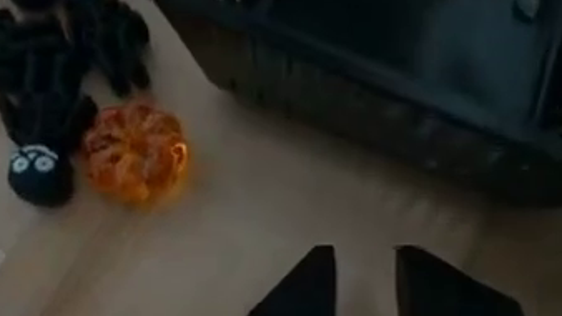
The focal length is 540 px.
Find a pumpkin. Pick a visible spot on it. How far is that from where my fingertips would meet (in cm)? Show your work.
Where the fingertips would meet: at (378, 275), depth ≈ 11.0 cm
Pumpkin: at (133, 152), depth ≈ 12.2 cm
Ahead = object depth − fingertip depth = 12.2 − 11.0 = 1.2 cm
Right of the fingertips ≈ -5.4 cm
Down from the fingertips ≈ -2.6 cm
Total distance = √(ahead² + right² + down²) = √(1.2² + (-5.4)² + (-2.6)²) = 6.1 cm
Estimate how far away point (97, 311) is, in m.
0.117
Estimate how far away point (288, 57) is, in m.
0.093
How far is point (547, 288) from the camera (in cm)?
13.4
